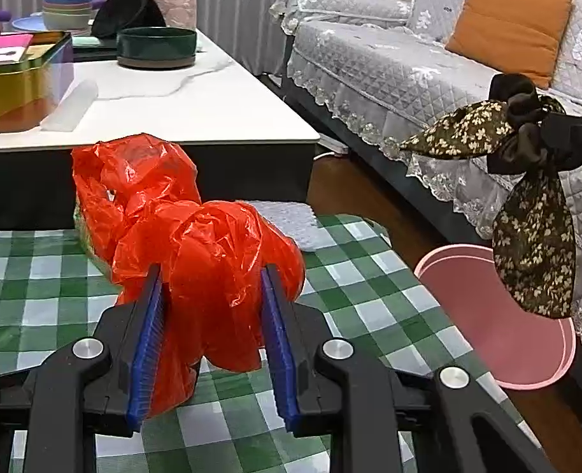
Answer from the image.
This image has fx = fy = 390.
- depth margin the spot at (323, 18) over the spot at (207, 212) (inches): 57.4
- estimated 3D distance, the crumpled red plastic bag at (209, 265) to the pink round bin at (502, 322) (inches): 22.7
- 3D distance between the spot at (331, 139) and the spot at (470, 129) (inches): 50.5
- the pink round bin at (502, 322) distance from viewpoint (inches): 21.3
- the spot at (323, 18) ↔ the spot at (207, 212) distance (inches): 69.3
